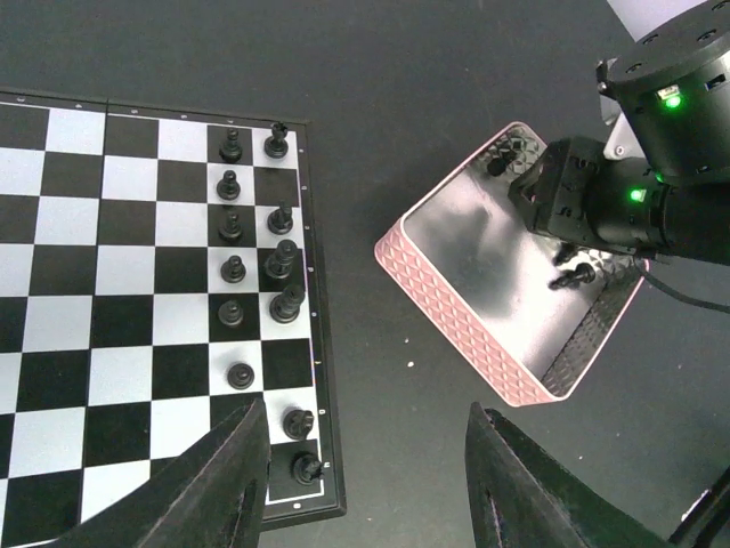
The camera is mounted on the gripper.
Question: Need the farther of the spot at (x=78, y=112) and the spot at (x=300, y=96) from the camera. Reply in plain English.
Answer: The farther one is the spot at (x=300, y=96).

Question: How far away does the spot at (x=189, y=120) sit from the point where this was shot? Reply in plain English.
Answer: I'd say 0.316 m.

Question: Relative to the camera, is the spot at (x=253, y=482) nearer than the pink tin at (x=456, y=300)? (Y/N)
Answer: Y

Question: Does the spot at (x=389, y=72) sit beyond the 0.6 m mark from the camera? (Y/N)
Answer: N

